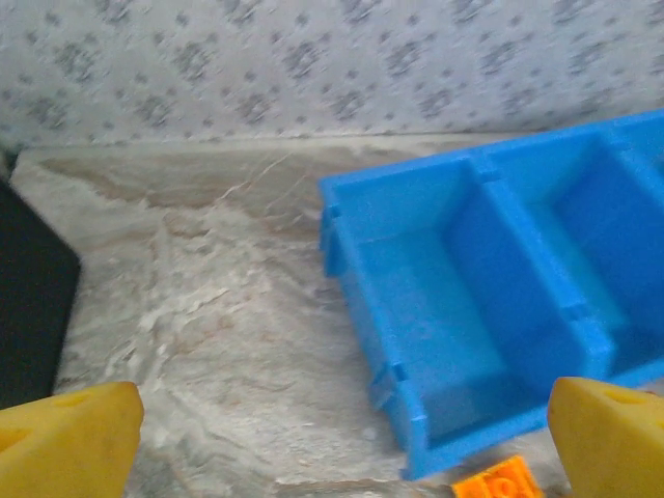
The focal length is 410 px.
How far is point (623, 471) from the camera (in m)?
0.070
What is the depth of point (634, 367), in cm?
35.5
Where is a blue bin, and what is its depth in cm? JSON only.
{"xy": [499, 267], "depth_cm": 36.6}
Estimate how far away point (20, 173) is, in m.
0.461
